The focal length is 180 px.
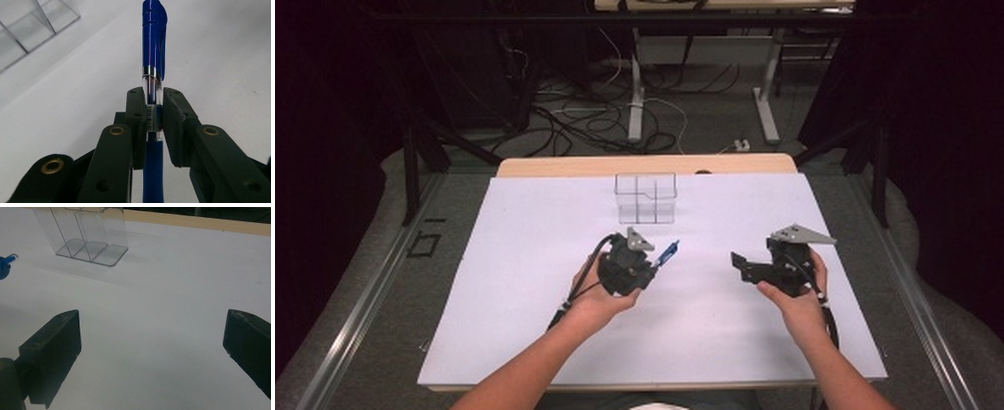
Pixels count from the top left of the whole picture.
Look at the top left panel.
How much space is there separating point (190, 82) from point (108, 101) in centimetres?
9.5

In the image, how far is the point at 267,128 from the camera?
185mm

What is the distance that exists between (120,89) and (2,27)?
17.8cm

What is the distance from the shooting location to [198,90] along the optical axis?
0.669 feet

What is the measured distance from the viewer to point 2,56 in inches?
8.58

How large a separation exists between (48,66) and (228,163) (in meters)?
0.219

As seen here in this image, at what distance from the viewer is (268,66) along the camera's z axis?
0.214 meters

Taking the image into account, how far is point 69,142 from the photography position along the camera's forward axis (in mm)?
185

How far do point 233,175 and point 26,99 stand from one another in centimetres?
21.3

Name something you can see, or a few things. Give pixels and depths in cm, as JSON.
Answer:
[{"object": "pen", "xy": [154, 63], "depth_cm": 9.8}]

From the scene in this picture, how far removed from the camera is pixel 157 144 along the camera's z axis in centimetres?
9.5

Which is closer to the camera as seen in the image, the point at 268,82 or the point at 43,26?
the point at 268,82

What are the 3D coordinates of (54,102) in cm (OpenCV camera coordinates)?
(-8.8, 0.1, 20.2)

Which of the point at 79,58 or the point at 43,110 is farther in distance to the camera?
the point at 79,58

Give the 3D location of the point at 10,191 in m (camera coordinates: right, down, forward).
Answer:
(-0.113, 0.082, 0.169)

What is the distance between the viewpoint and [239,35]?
0.233 metres

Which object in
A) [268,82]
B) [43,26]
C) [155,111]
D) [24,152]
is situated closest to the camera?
[155,111]

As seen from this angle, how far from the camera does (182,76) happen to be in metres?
0.211
